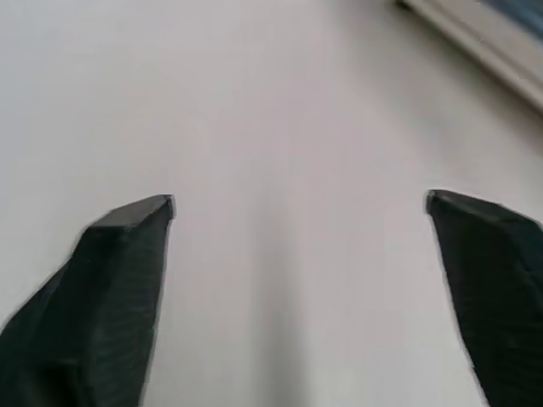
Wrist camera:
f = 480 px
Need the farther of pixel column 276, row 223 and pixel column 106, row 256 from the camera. Pixel column 276, row 223.
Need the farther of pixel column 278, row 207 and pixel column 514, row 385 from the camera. Pixel column 278, row 207.
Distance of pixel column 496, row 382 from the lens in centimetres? About 7.3 cm.
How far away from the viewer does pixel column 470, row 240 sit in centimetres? About 8.3 cm.
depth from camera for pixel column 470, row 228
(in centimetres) About 8.3 cm.
